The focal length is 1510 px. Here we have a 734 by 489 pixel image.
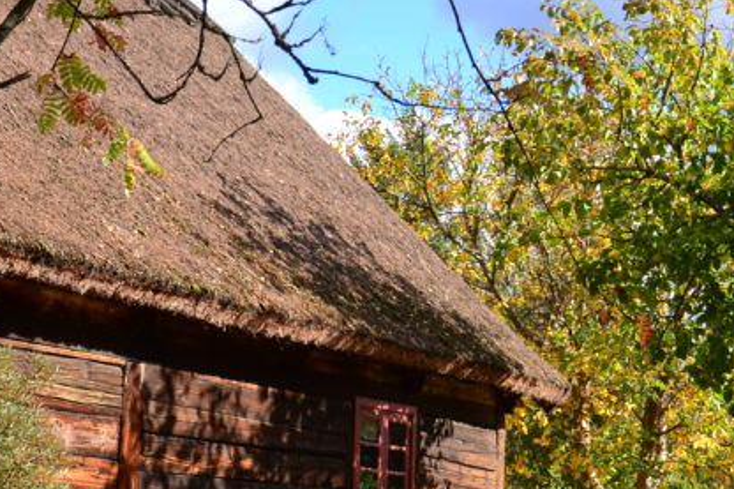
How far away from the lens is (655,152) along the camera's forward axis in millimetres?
14248

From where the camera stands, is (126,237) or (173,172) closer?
(126,237)

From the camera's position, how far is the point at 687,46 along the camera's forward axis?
62.0 ft

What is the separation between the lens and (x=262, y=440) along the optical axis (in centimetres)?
1331

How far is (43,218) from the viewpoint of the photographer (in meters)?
10.6

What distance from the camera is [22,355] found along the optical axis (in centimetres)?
1100

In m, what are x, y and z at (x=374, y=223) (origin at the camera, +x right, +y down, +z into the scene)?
(0.10, -0.24, 17.40)

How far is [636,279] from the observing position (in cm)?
1426

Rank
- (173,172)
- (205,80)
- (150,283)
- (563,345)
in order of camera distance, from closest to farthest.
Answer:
(150,283)
(173,172)
(205,80)
(563,345)

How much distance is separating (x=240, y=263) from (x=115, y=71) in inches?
147

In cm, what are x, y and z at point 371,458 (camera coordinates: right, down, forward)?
(5, 213, 1511)

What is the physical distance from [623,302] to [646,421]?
7.30 meters

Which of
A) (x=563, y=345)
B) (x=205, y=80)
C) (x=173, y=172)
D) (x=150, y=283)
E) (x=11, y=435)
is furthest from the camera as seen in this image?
(x=563, y=345)

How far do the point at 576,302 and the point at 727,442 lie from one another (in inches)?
136

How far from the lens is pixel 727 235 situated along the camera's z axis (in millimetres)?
13175

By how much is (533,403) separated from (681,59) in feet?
15.6

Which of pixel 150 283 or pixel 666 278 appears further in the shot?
pixel 666 278

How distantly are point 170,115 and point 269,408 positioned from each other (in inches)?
138

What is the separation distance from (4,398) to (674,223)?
23.8ft

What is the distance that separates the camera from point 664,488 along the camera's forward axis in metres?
24.0

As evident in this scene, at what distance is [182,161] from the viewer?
560 inches

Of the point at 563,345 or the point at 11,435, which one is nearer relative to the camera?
the point at 11,435

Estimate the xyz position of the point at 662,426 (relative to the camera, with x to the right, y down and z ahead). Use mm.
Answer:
(4175, 2575, 21059)
